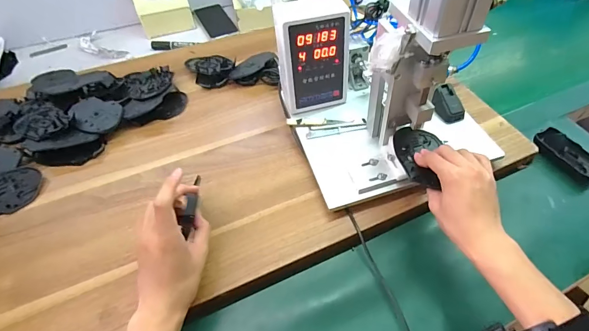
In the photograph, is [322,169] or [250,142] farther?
[250,142]

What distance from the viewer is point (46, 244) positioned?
1.723ft

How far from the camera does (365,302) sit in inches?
17.89

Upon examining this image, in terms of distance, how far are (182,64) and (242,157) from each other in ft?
1.009

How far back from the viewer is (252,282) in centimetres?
47.3

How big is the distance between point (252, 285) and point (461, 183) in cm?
29.6

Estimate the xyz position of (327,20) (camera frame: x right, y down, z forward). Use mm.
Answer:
(50, -216, 500)

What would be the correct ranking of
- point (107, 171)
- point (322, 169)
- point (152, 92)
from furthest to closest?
point (152, 92) > point (107, 171) > point (322, 169)

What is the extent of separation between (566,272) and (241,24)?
84.3cm

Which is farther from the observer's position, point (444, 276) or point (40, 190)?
point (40, 190)

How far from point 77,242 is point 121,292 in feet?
0.395

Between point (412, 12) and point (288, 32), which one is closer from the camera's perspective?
point (412, 12)

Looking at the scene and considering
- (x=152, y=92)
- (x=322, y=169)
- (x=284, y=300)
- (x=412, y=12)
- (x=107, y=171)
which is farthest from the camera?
(x=152, y=92)

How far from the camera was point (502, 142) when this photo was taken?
1.869ft

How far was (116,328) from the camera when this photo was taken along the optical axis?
0.447 meters

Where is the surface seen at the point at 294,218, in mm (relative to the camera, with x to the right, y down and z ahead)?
(2, 78, 520)

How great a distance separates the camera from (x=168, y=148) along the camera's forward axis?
0.623m

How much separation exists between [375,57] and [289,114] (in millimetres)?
239

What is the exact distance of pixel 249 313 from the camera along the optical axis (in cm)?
46.4

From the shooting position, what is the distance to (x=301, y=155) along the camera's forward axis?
1.918ft

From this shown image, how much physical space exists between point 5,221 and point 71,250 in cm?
11.1

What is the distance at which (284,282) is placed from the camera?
0.482 m

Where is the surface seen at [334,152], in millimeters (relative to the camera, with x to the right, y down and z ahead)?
(66, -22, 549)
